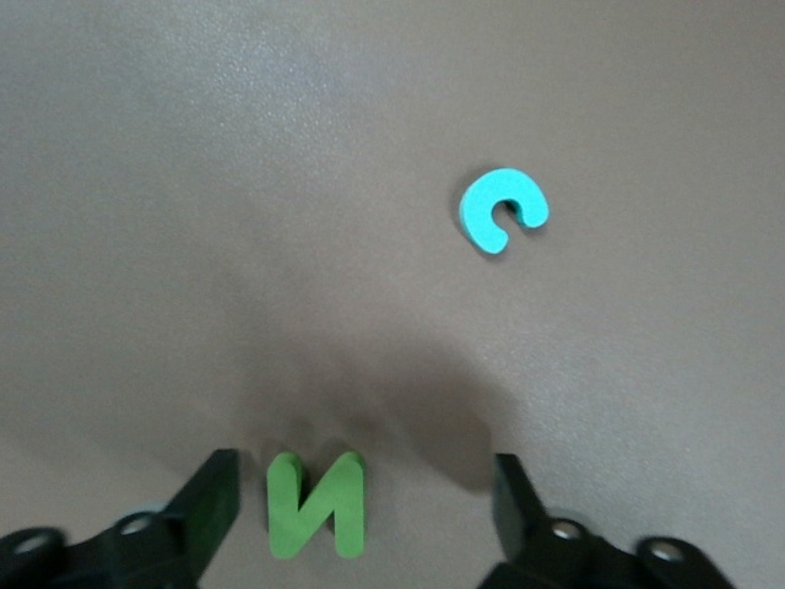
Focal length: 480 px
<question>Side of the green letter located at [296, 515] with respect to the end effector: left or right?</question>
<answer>left</answer>
